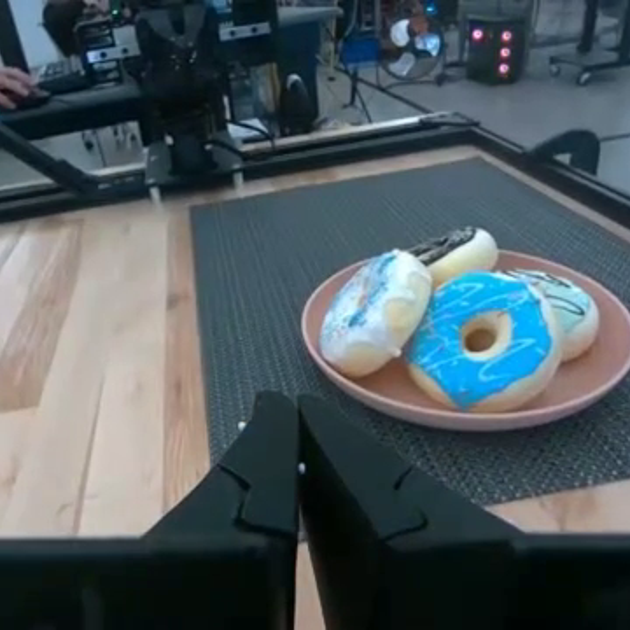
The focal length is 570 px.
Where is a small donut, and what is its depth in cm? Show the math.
Pixel: (485, 347)
Edges: (426, 314), (552, 377)
Size in the image = √((552 − 426)² + (377 − 314)²) = 141 px
Actual size ≈ 7.2 cm
Depth = focal length × actual size / size in the image = 570 × 7.2 / 141 = 29.1 cm
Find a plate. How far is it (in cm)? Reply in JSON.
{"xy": [594, 373], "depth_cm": 30.5}
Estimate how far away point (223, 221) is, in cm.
62.0
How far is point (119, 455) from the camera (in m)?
0.334
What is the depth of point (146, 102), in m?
0.705
